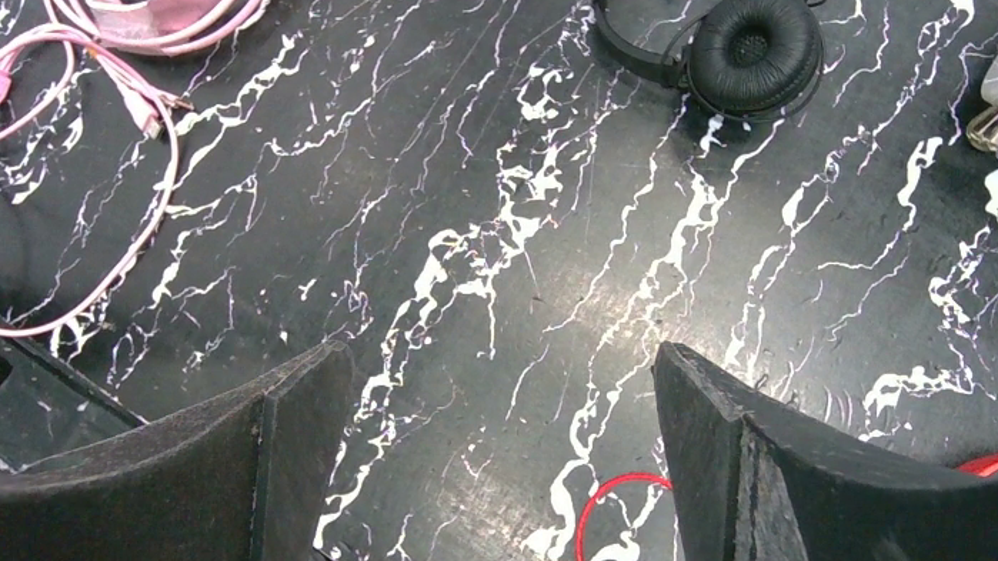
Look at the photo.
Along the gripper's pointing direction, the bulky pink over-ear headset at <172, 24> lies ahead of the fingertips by 342 mm.
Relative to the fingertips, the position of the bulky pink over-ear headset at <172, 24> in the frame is higher.
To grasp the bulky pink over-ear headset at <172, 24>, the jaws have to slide left.
